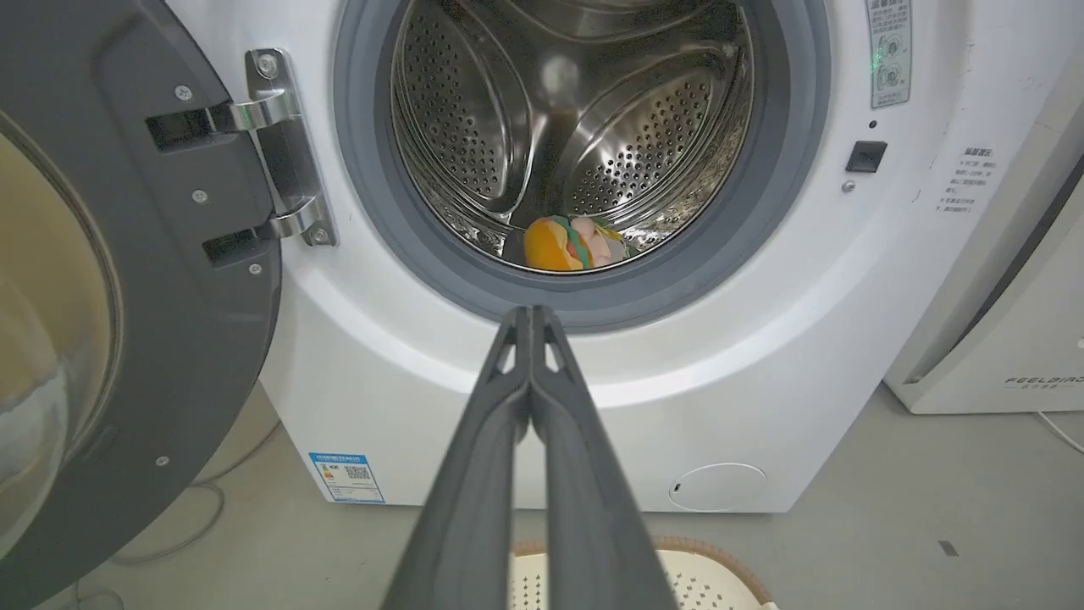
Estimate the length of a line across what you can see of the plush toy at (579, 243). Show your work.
Physical span ≈ 13.4 cm
Endpoints: (524, 243), (623, 243)
Span in the image = 623 − 524 = 99 px
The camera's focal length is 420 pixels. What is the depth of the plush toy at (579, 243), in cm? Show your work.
Distance from the camera = focal length × physical span ÷ span in the image = 420 × 13.4 ÷ 99 = 56.8 cm
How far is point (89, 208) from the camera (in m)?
0.208
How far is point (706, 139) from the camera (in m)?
0.636
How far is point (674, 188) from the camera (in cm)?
67.3
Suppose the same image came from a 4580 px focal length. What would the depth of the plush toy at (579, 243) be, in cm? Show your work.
Distance from the camera = focal length × physical span ÷ span in the image = 4580 × 13.4 ÷ 99 = 619.9 cm
